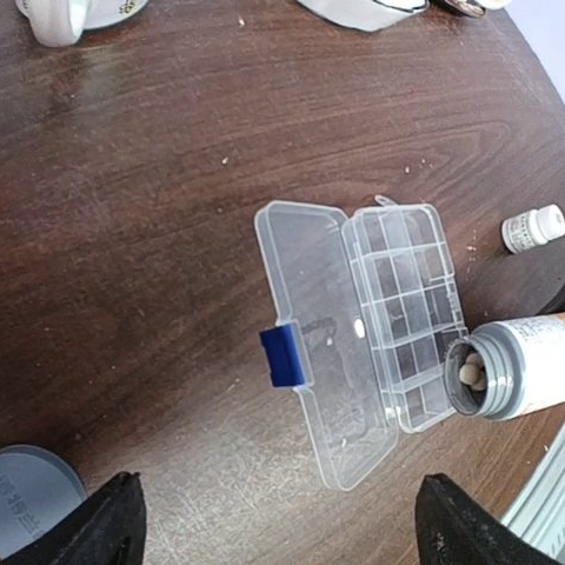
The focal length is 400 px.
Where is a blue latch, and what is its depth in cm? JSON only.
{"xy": [279, 341], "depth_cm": 15.7}
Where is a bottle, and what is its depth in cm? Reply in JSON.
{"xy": [530, 359], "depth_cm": 16.3}
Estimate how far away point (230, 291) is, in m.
0.19
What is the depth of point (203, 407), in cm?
17.3
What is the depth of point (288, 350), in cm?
15.5
